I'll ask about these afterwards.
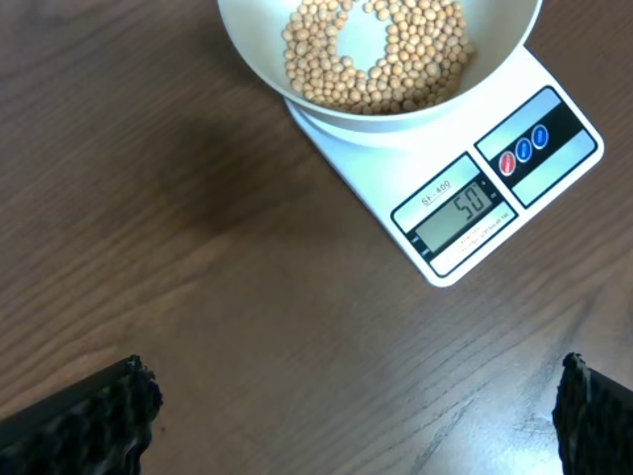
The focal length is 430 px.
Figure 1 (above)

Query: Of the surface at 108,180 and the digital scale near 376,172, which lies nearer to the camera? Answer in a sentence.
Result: Between the surface at 108,180 and the digital scale near 376,172, the one that comes first in depth is the digital scale near 376,172.
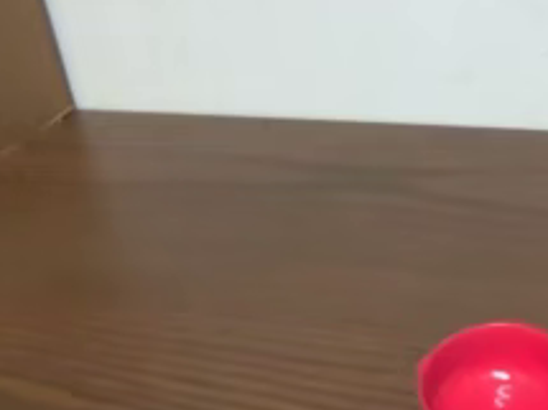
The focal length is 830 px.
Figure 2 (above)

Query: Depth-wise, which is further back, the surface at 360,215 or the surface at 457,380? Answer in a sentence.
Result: Of the surface at 360,215 and the surface at 457,380, the one sitting further away is the surface at 360,215.
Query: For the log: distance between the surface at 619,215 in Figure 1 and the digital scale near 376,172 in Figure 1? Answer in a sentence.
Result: Measured in 3D, the distance from the surface at 619,215 in Figure 1 to the digital scale near 376,172 in Figure 1 is 17.6 centimeters.
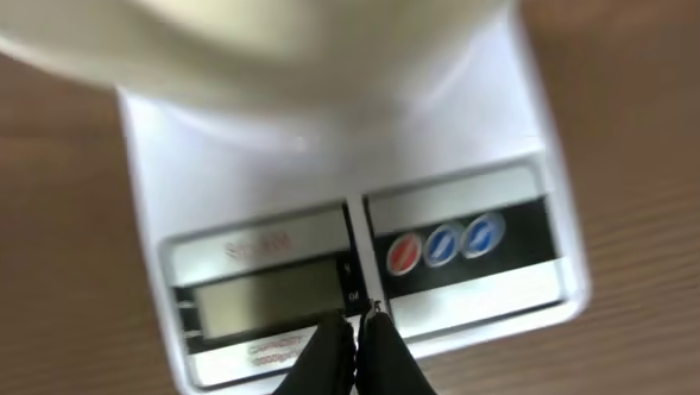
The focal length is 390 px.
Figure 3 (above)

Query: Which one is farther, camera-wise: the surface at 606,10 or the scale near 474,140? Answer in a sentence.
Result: Given the surface at 606,10 and the scale near 474,140, the farther one from the lens is the surface at 606,10.
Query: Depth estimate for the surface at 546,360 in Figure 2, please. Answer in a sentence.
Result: Measured from the camera, the surface at 546,360 in Figure 2 is 32.7 centimeters away.
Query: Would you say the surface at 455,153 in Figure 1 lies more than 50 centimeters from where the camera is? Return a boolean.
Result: false
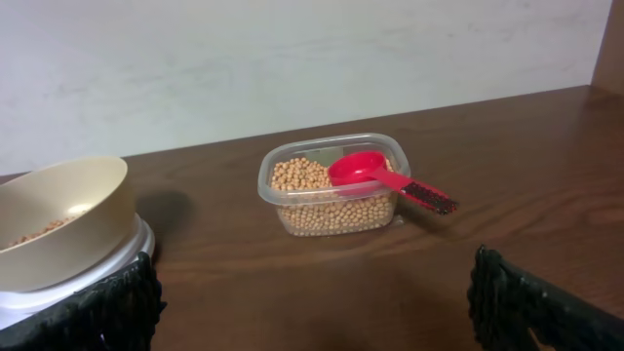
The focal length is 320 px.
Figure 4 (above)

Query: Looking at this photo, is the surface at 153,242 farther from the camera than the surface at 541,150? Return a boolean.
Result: false
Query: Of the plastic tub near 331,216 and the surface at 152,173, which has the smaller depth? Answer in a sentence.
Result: Of the plastic tub near 331,216 and the surface at 152,173, the shallower in depth is the plastic tub near 331,216.
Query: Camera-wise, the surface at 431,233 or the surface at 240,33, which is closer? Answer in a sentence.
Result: Of the two, the surface at 431,233 and the surface at 240,33, the one nearest the camera is the surface at 431,233.
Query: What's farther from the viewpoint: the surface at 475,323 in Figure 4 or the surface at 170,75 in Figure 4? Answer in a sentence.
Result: Comparing the surface at 170,75 in Figure 4 and the surface at 475,323 in Figure 4, the more distant object is the surface at 170,75 in Figure 4.
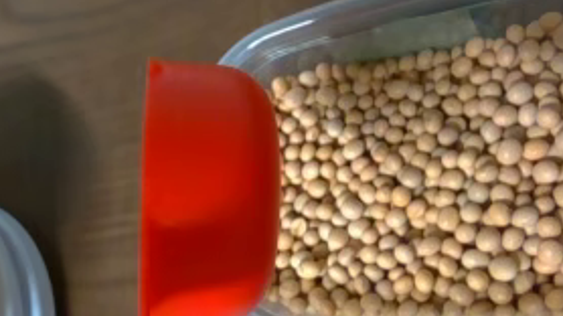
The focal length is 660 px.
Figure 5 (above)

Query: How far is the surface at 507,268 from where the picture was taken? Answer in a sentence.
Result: From the lens, the surface at 507,268 is about 21.2 centimeters away.
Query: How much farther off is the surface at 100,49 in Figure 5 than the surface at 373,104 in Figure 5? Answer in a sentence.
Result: Subtracting the depth of the surface at 373,104 in Figure 5 from that of the surface at 100,49 in Figure 5 gives 12.7 centimeters.
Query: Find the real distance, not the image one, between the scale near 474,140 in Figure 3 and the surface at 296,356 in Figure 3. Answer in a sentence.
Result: The estimated distance from the surface at 296,356 in Figure 3 to the scale near 474,140 in Figure 3 is 10.3 centimeters.
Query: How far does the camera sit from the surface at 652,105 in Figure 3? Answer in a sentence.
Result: The estimated depth of the surface at 652,105 in Figure 3 from the camera is 16.6 centimeters.
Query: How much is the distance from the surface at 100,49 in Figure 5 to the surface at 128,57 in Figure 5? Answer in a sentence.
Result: Measured point to point, the surface at 100,49 in Figure 5 and the surface at 128,57 in Figure 5 are 2.3 centimeters apart.
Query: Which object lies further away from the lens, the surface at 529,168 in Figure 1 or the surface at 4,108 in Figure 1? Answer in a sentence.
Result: Of the pair the surface at 529,168 in Figure 1 and the surface at 4,108 in Figure 1, the one farther out is the surface at 4,108 in Figure 1.
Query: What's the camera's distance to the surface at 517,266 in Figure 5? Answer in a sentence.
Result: From the lens, the surface at 517,266 in Figure 5 is about 21.3 centimeters away.
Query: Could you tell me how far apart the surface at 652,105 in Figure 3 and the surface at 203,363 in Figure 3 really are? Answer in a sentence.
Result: Between the surface at 652,105 in Figure 3 and the surface at 203,363 in Figure 3, the distance is 21.3 centimeters.
